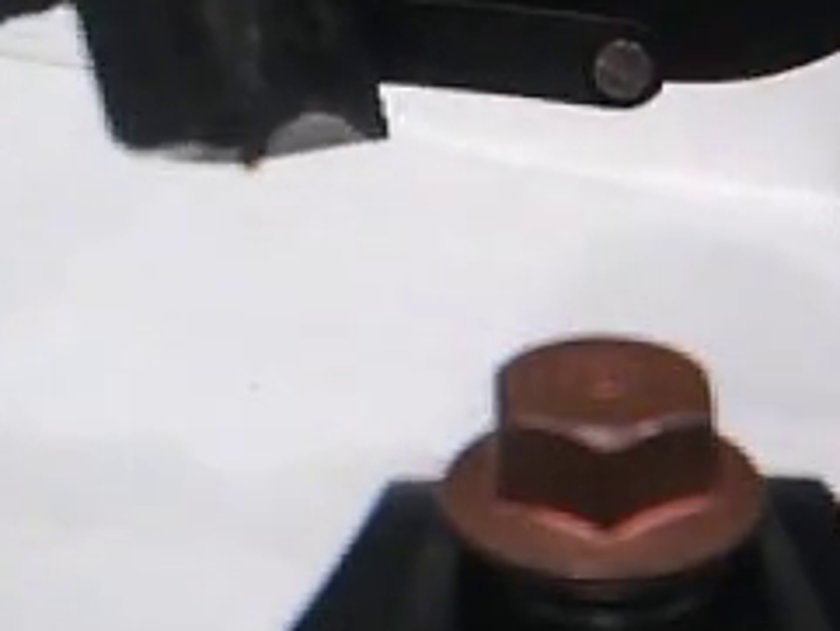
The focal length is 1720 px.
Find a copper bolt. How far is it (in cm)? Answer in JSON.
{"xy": [604, 475], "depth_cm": 10.1}
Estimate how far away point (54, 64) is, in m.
0.783
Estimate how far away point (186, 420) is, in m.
0.487
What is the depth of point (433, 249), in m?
0.649
